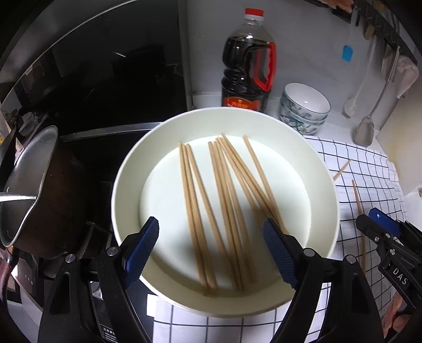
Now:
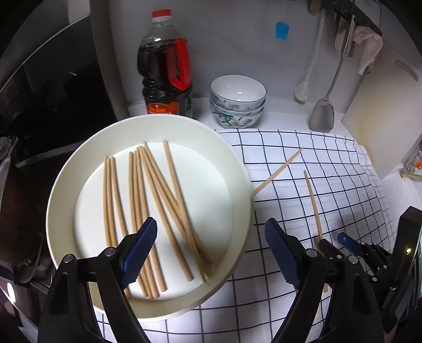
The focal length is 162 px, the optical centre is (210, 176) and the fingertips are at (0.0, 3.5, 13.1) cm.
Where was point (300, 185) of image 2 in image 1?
[350, 192]
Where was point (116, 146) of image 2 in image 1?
[193, 134]
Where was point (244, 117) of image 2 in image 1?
[311, 125]
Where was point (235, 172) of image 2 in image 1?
[318, 175]
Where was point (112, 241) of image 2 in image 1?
[195, 222]
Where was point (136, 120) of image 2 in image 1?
[219, 111]
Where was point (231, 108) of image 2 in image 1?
[304, 116]
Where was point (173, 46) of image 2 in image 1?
[265, 47]
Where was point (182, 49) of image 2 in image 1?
[274, 52]
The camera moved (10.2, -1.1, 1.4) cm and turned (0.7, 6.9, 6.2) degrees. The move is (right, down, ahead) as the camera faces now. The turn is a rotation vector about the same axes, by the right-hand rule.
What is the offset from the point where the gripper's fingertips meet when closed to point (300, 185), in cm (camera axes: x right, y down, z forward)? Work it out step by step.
Same point in image 1: (350, 192)
Lens distortion: too large to triangulate
Depth by eye ≈ 27.7 cm
Right of the camera ≈ 17.3 cm
Down from the camera ≈ 1.7 cm
Offset = (right, down, depth) - fingertips = (17.3, 1.7, 27.7) - (0.0, 3.5, 13.1) = (17.3, -1.8, 14.6) cm
If I closed now, would that point be between the fingertips? no
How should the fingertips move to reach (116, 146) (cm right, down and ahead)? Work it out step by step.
Same point in image 1: (193, 134)
Lens distortion: too large to triangulate
Depth by eye ≈ 25.9 cm
Right of the camera ≈ -17.4 cm
Down from the camera ≈ -5.6 cm
Offset = (right, down, depth) - fingertips = (-17.4, -5.6, 25.9) - (0.0, 3.5, 13.1) = (-17.4, -9.1, 12.8) cm
If I closed now, would that point be between the fingertips? no
